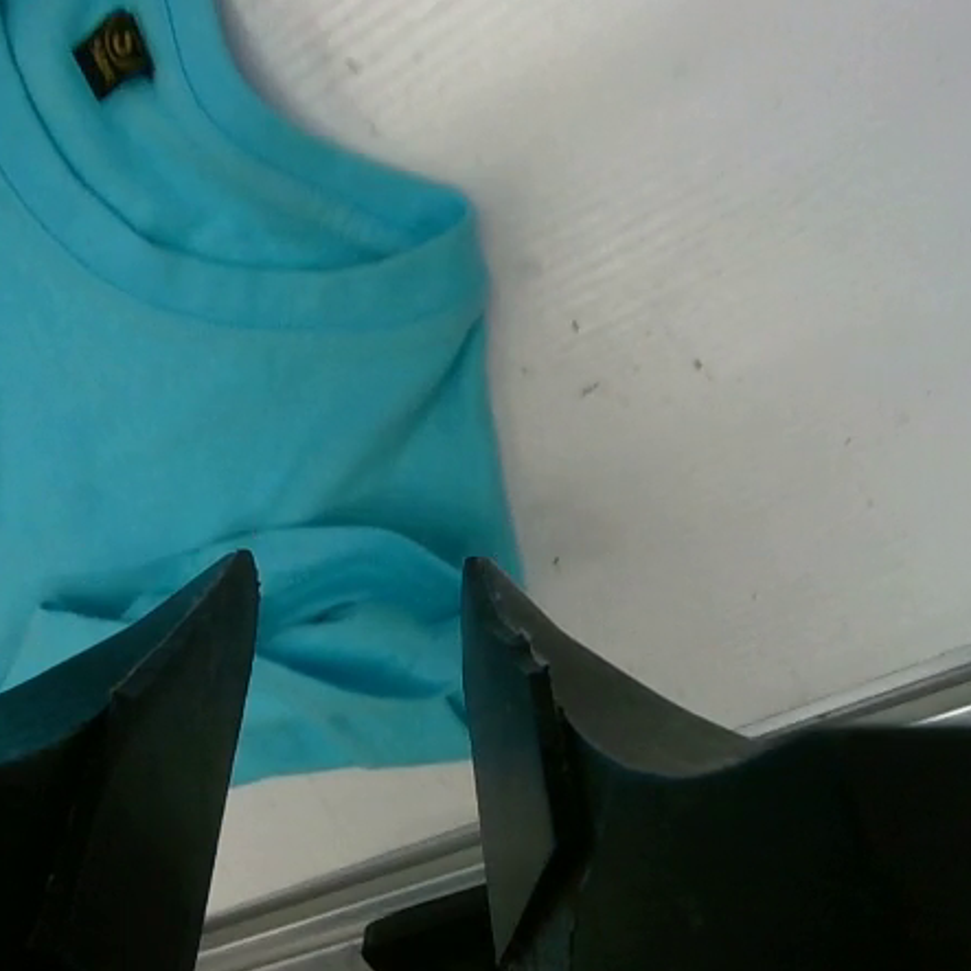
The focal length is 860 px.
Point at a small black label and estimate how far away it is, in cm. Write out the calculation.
Pixel: (112, 53)
Edge pixels: (81, 69), (142, 39)
Size in pixels = √((142 - 81)² + (69 - 39)²) = 68 px
Physical size ≈ 1.7 cm
Distance = focal length × physical size / size in pixels = 860 × 1.7 / 68 = 21.5 cm
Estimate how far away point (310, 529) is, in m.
0.25
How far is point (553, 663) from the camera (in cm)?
9.5
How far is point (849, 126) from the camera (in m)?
0.20
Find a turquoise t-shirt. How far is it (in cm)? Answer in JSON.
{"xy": [44, 347], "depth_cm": 24.2}
